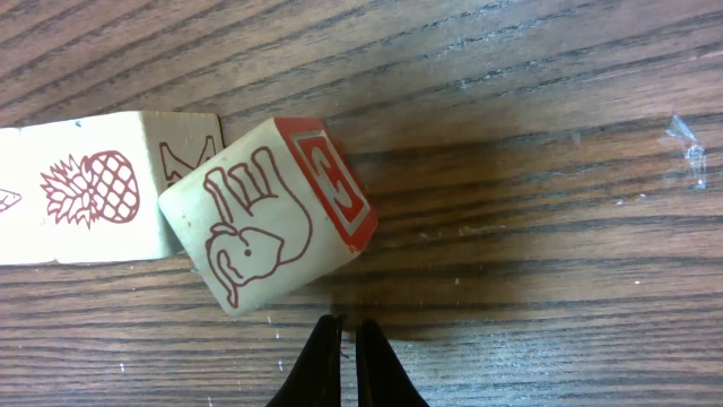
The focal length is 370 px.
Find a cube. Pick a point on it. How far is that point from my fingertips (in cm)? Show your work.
Where the fingertips would meet: pixel (357, 336), depth ≈ 9.5 cm
Cube: pixel (269, 213), depth ≈ 6.7 cm
Forward = object depth - fingertip depth = 6.7 - 9.5 = -2.8 cm
Right of the fingertips ≈ -1.6 cm
Down from the fingertips ≈ -3.3 cm
Total distance = √(forward² + right² + down²) = √((-2.8)² + (-1.6)² + (-3.3)²) = 4.6 cm
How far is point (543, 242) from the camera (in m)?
0.088
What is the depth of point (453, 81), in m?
0.085
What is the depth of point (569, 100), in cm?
8.1
